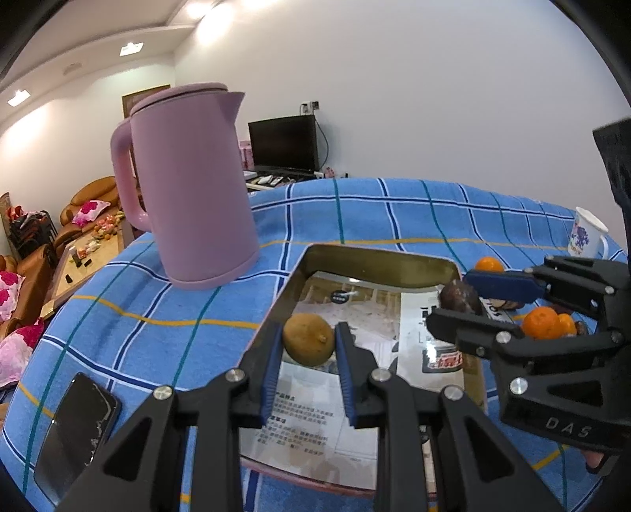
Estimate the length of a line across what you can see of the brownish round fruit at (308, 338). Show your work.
Real span ≈ 2.6 cm
Edges: (306, 367), (311, 313)
Span in pixels = √((311 - 306)² + (367 - 313)²) = 54 px
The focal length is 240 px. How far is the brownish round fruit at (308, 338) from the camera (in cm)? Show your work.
Distance from the camera = focal length × real span / span in pixels = 240 × 2.6 / 54 = 11.6 cm
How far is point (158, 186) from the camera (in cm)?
20.1
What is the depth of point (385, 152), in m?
1.37
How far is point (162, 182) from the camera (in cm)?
19.9
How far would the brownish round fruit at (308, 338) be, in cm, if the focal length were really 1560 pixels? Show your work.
Distance from the camera = focal length × real span / span in pixels = 1560 × 2.6 / 54 = 75.1 cm
